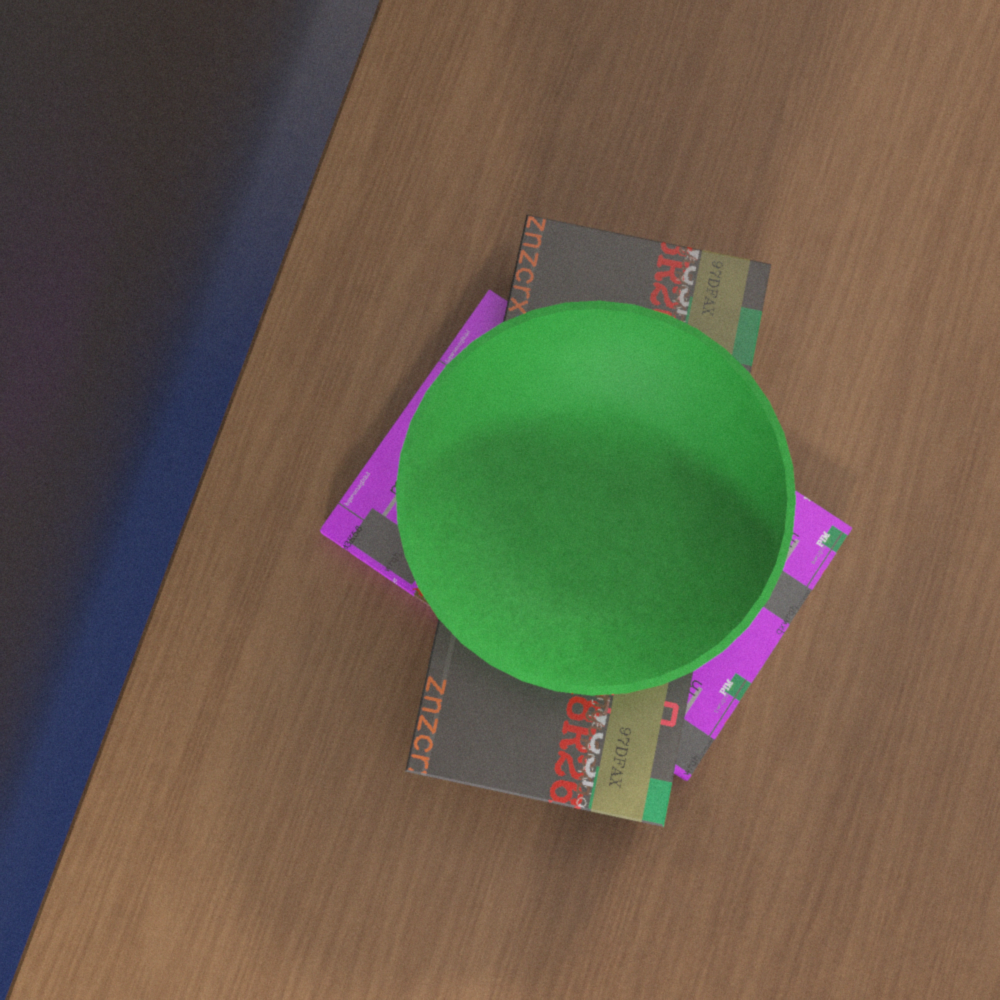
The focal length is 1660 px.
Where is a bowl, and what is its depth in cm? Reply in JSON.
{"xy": [595, 497], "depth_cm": 60.8}
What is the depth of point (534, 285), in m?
0.625
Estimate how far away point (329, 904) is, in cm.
64.5
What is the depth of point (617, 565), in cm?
60.4
